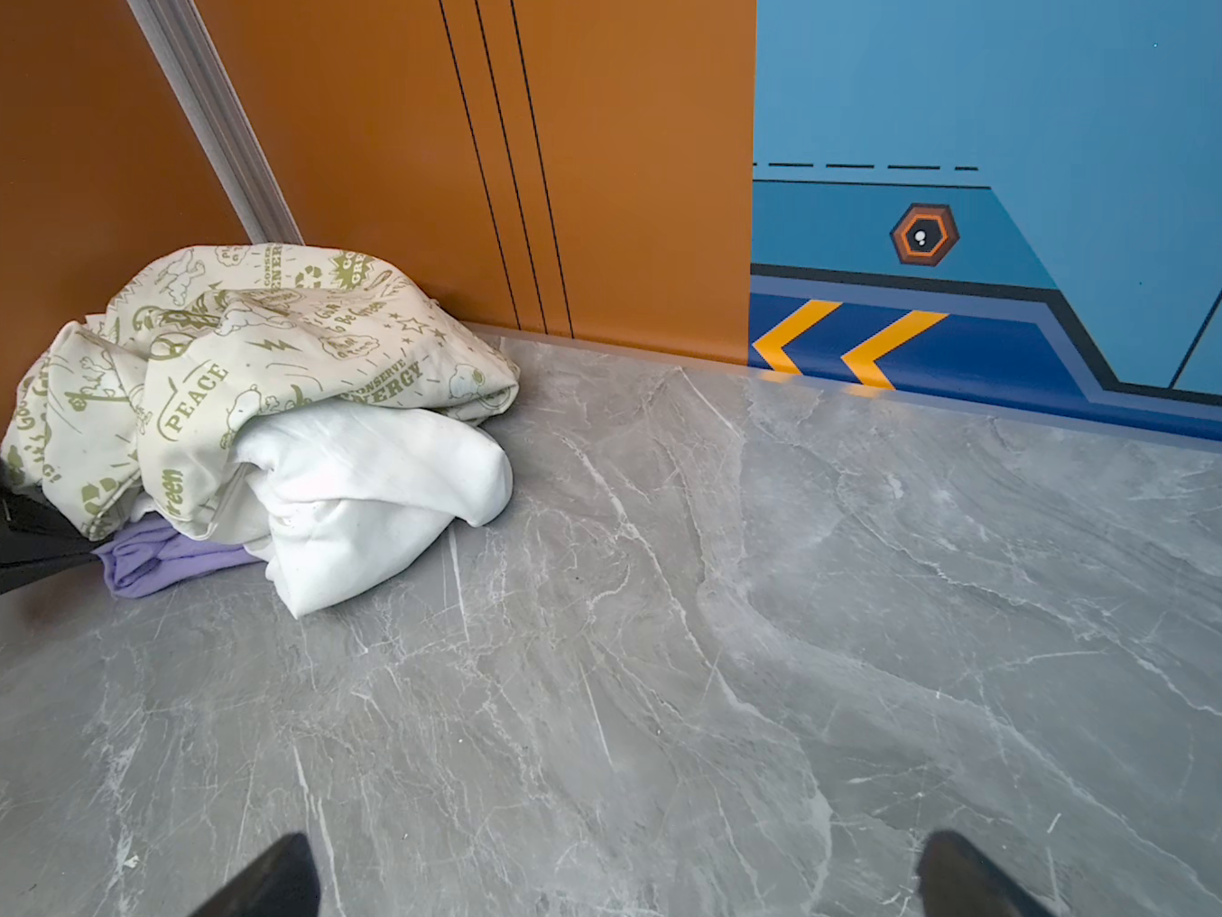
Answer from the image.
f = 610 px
**Question:** Would you mind estimating how wide the plain white garment at (358, 481) is? Measure in millimetres. No need to be exact.
**Answer:** 171

**Question:** distance from the cloth at (237, 335) to the plain white garment at (358, 481)? Measure in millimetres. No need to be exact.
**Answer:** 126

